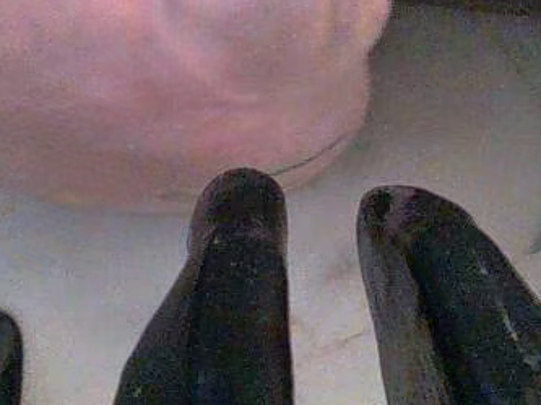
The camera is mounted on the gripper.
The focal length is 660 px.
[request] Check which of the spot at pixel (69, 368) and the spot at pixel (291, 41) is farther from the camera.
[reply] spot at pixel (69, 368)
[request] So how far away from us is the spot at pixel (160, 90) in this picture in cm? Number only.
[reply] 38.5
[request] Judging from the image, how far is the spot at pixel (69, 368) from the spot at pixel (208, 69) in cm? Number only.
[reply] 40.7
